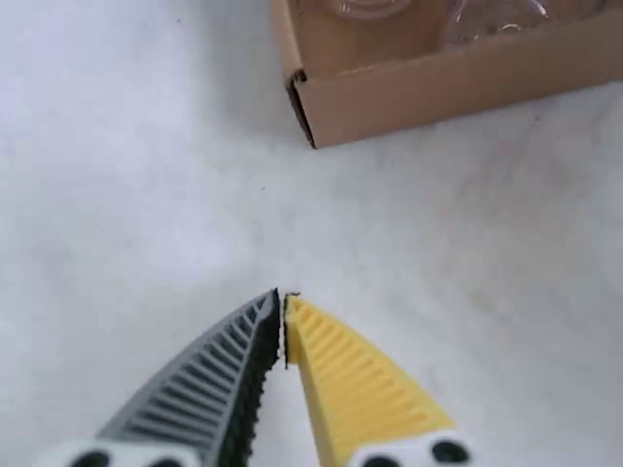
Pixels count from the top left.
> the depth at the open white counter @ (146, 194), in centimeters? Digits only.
16.4
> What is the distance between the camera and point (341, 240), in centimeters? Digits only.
15.0
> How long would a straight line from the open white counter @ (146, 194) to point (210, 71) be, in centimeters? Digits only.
5.3
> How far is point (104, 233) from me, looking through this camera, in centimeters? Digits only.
16.4
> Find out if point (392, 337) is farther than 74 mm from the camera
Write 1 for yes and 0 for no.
1
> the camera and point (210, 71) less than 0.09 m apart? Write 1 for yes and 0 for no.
0
